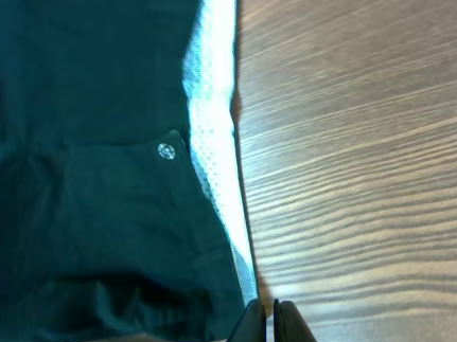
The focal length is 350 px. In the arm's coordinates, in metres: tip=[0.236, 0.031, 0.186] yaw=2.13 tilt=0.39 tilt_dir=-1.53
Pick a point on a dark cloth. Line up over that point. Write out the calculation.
Dark cloth: pixel (87, 257)
Going straight down, the gripper lands at: (361, 179)
Gap right in the image ≈ -0.272 m
Gap up in the image ≈ -0.099 m
Image right, in the arm's axes = (cos(yaw), sin(yaw)) = (cos(2.13), sin(2.13)) = (-0.531, 0.848)
Image up, in the arm's axes = (-sin(yaw), cos(yaw)) = (-0.848, -0.531)
Move = gap right × image right + gap up × image up = -0.272 × (-0.531, 0.848) + (-0.099) × (-0.848, -0.531) = (0.228, -0.178) m
New position = tip + move = (0.236, 0.031) + (0.228, -0.178) = (0.464, -0.147) m
Length of the move = √(0.228² + (-0.178)²) = 0.289 m
Lined up before the move (within 0.02 m)? 0.289 ≥ 0.02, so no
